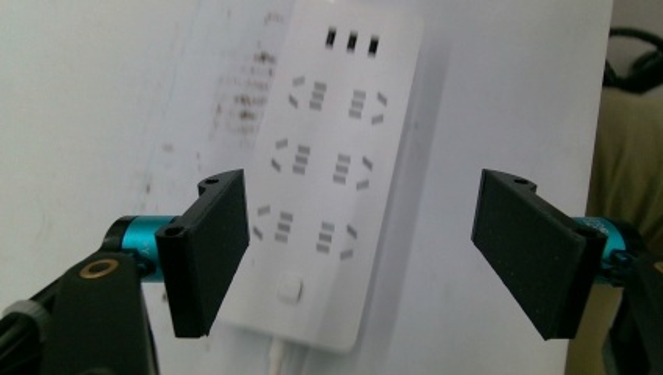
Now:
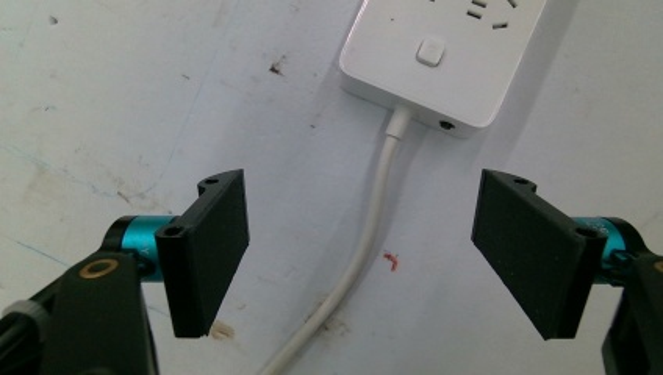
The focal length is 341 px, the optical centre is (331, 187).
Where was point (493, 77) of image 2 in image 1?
[348, 303]
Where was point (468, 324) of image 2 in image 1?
out of view
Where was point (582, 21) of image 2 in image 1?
[427, 216]
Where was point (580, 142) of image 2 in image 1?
[447, 325]
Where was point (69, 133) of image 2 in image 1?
out of view
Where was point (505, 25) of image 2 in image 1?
[351, 254]
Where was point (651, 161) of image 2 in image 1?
[509, 333]
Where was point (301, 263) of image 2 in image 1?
out of view
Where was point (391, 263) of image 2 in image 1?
out of view
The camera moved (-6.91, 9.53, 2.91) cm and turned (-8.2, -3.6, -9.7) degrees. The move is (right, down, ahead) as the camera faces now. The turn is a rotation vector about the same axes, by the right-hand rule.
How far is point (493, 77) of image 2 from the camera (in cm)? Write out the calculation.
In image 1: (348, 303)
Lens distortion: small
Without the rotation = (348, 303) rotated by (8.2, 3.6, 9.7) degrees = (353, 254)
Disparity in y = 254 − 77 = 177 px
Pixels from centre = 254 − 187 = 67 px
Depth = (focal length × move down − pixels from centre × move ahead) ÷ disparity = (341 × 9.53 − 67 × 2.91) ÷ 177 = (3249.73 − 194.97) ÷ 177 = 3054.76 ÷ 177 = 17.3 cm
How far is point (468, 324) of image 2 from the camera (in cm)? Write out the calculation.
In image 1: out of view, so can't triangulate
Depth ≈ 19.7 cm
